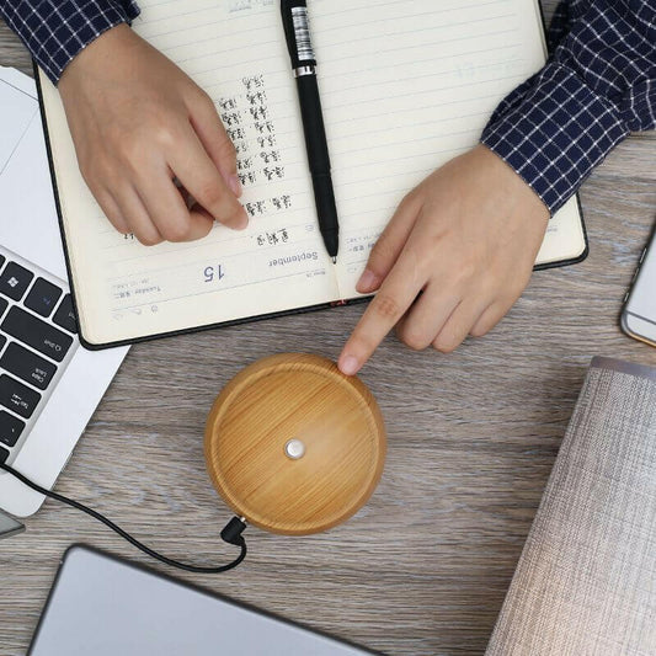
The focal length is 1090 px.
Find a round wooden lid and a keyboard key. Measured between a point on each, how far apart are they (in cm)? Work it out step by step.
Round wooden lid: at (294, 444), depth: about 55.0 cm
Keyboard key: at (42, 297), depth: about 61.2 cm
Offset across the image: about 16.3 cm
Depth offset = 61.2 - 55.0 = 6.2 cm
Straight-line distance = sqrt(offset across the image^2 + depth offset^2) = sqrt(16.3^2 + 6.2^2) = 17.4 cm
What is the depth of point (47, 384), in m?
0.610
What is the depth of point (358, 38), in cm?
60.8
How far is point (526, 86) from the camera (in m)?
0.615
